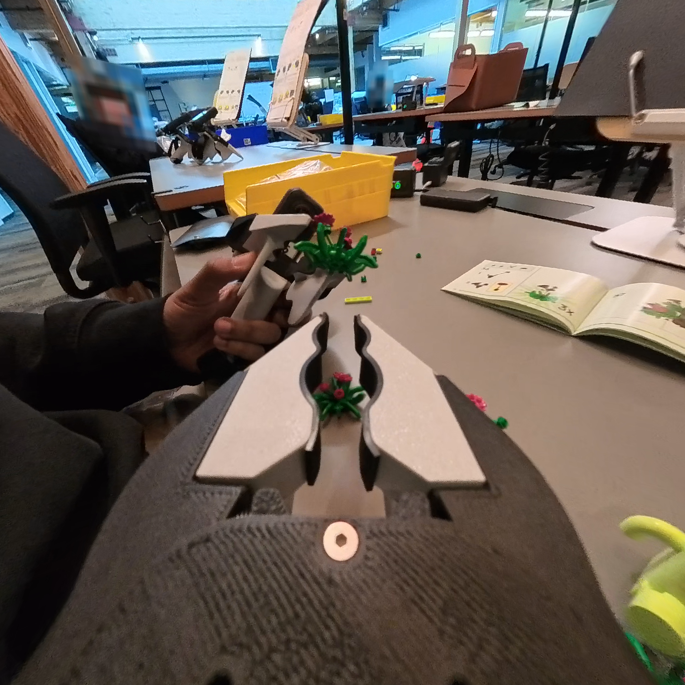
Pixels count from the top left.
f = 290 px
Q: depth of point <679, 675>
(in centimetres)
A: About 10.5 centimetres.
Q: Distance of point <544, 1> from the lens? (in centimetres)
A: Maybe 431.6 centimetres.
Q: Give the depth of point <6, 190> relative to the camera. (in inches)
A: Depth: 29.8 inches.
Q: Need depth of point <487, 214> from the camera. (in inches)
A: Depth: 21.3 inches.
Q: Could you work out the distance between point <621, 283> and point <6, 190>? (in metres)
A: Straight line: 1.318 metres.
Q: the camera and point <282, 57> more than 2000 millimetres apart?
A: No.
